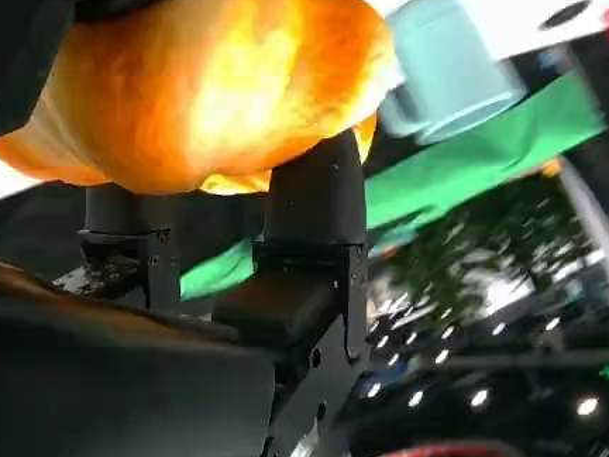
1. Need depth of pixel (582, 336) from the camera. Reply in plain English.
The z-distance from the camera to pixel (582, 336) is 4.85 meters.
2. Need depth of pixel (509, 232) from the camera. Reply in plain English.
The z-distance from the camera to pixel (509, 232) is 4.44 meters.
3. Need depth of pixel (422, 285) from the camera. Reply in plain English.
The z-distance from the camera to pixel (422, 285) is 4.76 meters.
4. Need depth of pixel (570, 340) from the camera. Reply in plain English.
The z-distance from the camera to pixel (570, 340) is 4.91 meters.
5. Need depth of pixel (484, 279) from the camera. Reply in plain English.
The z-distance from the camera to pixel (484, 279) is 4.62 meters.
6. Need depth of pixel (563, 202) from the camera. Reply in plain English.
The z-distance from the camera to pixel (563, 202) is 4.29 meters.
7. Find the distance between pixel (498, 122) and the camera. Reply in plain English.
Pixel (498, 122) is at a depth of 1.00 meters.
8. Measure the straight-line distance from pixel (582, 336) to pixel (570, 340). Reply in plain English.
The straight-line distance between pixel (582, 336) and pixel (570, 340) is 0.11 meters.
